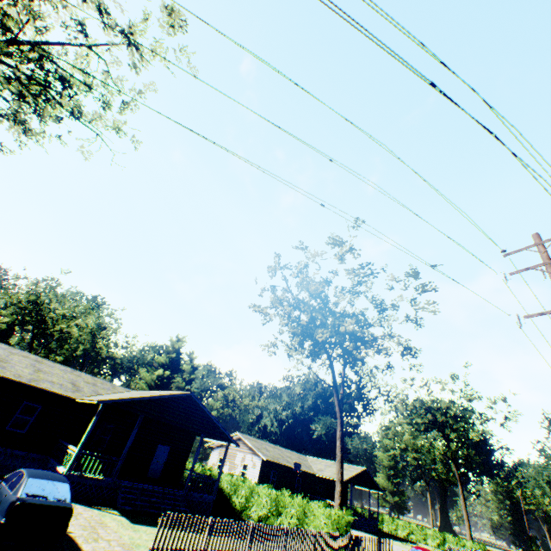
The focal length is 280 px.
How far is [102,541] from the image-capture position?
10.2 m

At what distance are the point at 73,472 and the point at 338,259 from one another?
21392 millimetres

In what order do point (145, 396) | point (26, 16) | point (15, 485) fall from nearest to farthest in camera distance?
point (15, 485), point (26, 16), point (145, 396)

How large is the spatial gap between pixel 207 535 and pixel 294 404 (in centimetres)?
5198

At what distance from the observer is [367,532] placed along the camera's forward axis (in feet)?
111

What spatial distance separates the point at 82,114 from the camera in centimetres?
1515

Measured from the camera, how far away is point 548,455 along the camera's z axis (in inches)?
2931

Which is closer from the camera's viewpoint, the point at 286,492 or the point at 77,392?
the point at 77,392

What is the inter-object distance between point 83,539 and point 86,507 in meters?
4.91

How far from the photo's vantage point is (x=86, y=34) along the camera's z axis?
11508 mm

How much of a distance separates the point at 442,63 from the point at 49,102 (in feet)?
68.7

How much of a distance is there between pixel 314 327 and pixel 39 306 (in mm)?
50782

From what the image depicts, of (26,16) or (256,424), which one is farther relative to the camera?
(256,424)

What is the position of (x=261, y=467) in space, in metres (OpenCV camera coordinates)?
(-1.70, 23.07, 33.03)

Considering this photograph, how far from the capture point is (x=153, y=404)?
18.4 meters

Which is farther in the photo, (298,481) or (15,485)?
(298,481)

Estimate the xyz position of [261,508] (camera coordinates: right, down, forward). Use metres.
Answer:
(-1.10, 18.04, 21.34)

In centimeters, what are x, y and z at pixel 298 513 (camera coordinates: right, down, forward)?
(159, 1659, 1920)

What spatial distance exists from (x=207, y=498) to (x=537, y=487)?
10498 centimetres

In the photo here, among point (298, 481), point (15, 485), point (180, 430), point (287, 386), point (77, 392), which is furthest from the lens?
point (287, 386)

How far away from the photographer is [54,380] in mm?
19312

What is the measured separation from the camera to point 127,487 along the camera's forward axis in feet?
53.3

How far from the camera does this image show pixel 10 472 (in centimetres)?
1639
